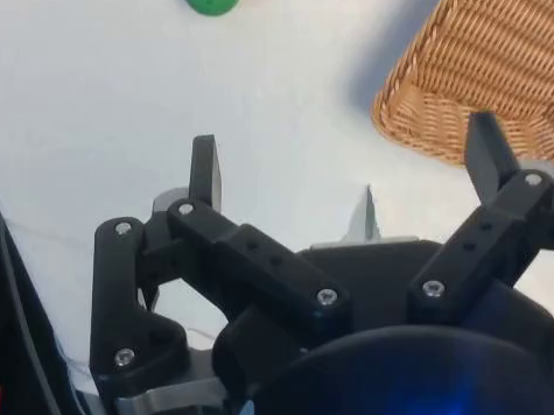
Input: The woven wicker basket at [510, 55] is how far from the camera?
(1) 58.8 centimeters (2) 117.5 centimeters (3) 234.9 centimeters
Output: (1)
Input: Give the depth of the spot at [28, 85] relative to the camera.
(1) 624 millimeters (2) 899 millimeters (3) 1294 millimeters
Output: (1)
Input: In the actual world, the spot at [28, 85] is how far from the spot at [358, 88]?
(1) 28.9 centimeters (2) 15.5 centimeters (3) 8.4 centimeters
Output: (1)
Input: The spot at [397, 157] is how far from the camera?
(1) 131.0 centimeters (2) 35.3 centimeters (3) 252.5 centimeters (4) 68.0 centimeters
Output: (4)
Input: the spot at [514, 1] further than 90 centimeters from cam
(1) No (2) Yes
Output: (1)
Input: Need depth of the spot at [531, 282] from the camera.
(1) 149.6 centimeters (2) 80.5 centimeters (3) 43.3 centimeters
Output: (2)
